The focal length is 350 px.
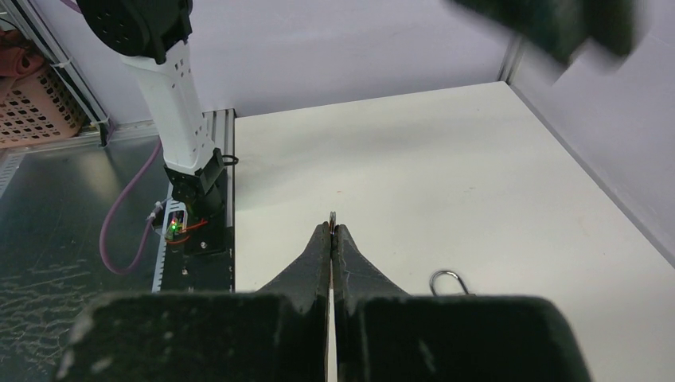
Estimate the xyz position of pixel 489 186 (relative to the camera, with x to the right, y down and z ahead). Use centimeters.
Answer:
(30.2, -1.1, 67.1)

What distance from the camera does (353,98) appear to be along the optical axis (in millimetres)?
903

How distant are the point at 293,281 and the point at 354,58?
81.0 centimetres

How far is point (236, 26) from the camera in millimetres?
714

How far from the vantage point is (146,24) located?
0.334 metres

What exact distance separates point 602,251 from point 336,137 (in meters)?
0.540

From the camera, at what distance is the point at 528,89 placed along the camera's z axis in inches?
33.89

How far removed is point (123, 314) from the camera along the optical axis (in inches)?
1.29

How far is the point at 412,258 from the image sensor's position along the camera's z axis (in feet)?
1.891

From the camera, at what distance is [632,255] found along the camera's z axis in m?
0.568

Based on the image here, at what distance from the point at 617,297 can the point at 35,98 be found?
3.686 feet

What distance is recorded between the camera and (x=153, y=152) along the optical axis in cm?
75.4

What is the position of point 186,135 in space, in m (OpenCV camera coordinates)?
(-0.206, -0.078, 0.474)

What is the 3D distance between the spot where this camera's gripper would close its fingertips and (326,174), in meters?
0.559

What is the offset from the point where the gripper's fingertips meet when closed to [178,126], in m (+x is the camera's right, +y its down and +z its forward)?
(-0.209, -0.104, 0.309)

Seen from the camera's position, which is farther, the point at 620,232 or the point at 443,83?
the point at 443,83

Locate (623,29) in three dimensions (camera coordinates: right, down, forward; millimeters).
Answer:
(106, -60, 126)

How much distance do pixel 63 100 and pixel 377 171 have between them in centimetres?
70.9

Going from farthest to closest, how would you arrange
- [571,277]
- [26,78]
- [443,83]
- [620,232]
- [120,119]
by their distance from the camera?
[443,83] → [120,119] → [26,78] → [620,232] → [571,277]

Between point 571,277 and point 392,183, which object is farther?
point 392,183

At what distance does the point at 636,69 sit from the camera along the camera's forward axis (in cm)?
59.1

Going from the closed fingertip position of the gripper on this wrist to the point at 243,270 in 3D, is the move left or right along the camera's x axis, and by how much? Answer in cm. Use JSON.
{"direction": "left", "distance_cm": 15.3}

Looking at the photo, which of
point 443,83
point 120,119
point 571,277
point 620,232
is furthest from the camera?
point 443,83

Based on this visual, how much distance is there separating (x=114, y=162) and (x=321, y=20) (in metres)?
0.545

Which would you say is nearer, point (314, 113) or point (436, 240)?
point (436, 240)

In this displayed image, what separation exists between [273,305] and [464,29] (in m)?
0.929

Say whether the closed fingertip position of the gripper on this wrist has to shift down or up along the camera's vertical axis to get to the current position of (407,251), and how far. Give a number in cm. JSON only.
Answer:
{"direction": "down", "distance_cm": 8.3}
